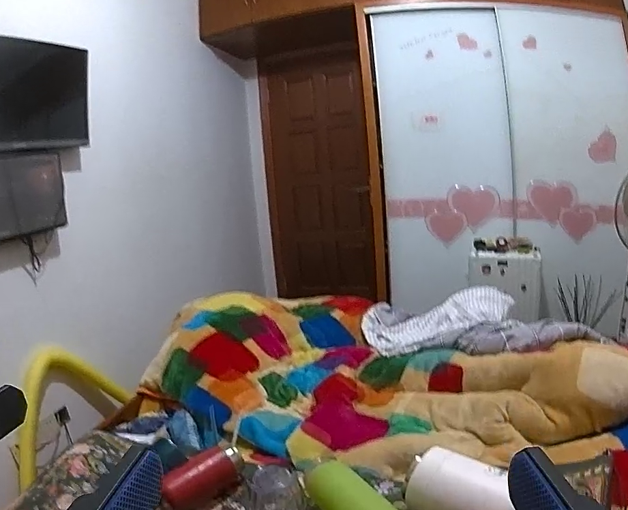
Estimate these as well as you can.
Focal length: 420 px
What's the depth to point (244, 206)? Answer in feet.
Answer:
10.0 ft
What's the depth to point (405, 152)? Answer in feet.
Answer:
7.4 ft
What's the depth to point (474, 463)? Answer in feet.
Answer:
1.3 ft
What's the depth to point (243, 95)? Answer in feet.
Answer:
10.0 ft
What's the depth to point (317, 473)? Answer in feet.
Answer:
1.5 ft
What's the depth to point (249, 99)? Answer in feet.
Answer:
10.2 ft
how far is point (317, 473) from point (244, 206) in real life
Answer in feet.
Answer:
8.9 ft
